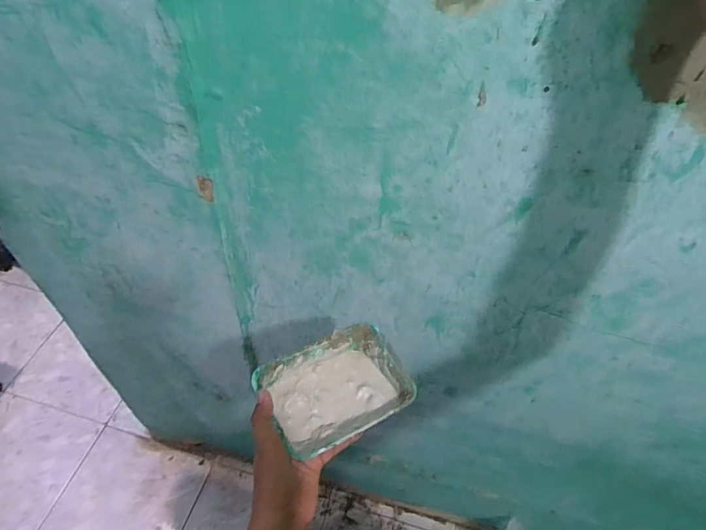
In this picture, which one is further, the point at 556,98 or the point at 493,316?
the point at 493,316

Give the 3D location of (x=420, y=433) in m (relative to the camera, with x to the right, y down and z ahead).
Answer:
(0.154, 0.384, 1.029)

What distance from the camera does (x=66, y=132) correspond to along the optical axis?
55.8cm

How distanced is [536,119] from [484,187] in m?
0.091

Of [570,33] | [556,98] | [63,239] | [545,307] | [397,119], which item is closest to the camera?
[570,33]

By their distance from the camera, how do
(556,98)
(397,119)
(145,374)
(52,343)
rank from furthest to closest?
(52,343), (145,374), (397,119), (556,98)

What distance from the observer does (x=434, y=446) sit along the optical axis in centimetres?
109.4

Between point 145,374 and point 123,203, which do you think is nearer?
point 123,203

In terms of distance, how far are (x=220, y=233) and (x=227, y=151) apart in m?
0.143

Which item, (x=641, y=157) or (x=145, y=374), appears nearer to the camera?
(x=641, y=157)

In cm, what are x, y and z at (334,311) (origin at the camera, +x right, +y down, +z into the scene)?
(-2.9, 7.5, 72.7)

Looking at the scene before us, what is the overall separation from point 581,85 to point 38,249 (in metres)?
0.865

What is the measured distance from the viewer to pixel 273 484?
459 millimetres

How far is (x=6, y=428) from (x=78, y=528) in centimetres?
46.1

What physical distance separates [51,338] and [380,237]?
1.775 m

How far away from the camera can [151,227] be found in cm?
66.9

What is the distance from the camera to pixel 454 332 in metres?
0.697

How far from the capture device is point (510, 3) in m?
0.348

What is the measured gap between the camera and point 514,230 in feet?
1.696

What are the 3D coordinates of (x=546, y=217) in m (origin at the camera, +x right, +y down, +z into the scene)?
(0.210, -0.052, 0.492)

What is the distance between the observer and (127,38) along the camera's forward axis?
1.439 ft

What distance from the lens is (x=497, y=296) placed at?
0.611m

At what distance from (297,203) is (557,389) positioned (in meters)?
0.528
